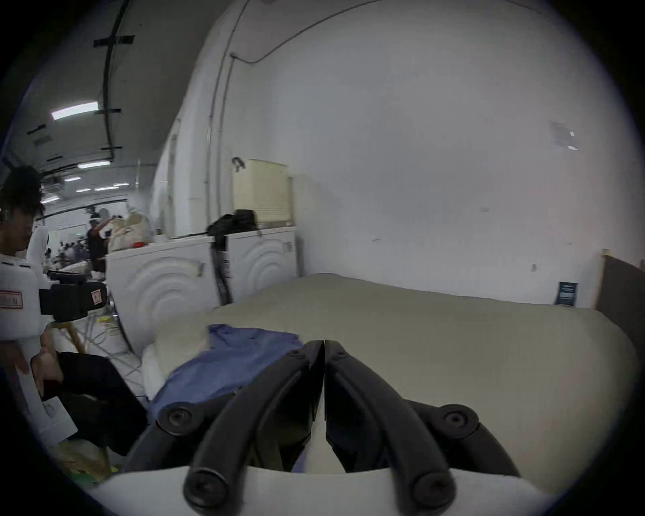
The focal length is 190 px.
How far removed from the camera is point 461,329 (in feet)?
1.744

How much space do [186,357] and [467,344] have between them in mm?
896

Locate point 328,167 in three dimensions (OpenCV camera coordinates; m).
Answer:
(0.044, -0.662, 1.288)

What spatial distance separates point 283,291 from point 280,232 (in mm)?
391

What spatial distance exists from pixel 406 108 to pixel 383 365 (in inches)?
51.85

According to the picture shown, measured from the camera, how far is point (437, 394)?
1.007ft

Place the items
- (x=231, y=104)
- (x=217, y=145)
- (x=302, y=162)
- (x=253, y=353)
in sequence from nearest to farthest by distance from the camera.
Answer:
1. (x=253, y=353)
2. (x=302, y=162)
3. (x=217, y=145)
4. (x=231, y=104)

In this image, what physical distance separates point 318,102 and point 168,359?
182.9 cm

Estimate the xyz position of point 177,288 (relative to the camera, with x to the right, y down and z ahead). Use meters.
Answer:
(-0.681, 0.139, 0.722)

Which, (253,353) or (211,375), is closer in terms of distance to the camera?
(211,375)

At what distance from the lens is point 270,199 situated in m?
1.246

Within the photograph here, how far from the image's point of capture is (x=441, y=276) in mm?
949

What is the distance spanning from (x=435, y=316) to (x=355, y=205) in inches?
33.29

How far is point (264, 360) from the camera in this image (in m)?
0.489

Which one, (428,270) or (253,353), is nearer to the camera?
(253,353)

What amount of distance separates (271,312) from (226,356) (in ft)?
1.074

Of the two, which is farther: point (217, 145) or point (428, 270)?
point (217, 145)

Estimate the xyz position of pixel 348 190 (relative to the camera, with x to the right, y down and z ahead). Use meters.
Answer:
(0.178, -0.461, 1.230)

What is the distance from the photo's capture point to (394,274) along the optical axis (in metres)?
1.134

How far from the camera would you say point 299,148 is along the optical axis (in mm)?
1413

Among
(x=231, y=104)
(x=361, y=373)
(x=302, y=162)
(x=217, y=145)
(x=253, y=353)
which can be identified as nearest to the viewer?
(x=361, y=373)

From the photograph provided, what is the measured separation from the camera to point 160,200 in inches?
86.71

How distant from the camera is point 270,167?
1212 mm
